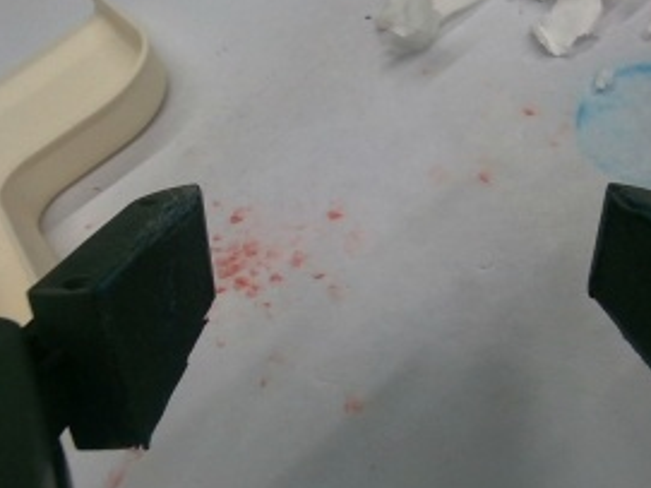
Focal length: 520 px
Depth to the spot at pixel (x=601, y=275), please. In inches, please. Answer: Around 3.7 in.
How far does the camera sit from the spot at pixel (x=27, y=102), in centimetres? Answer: Its depth is about 24.0 cm.
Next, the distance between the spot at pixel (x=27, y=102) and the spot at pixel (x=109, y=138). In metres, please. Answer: 0.071 m or so.
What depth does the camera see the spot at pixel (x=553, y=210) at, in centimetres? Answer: 13.8 cm or so.
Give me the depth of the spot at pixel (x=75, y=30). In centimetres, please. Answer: Somewhere near 25.8 cm.
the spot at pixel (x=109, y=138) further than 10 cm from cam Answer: yes
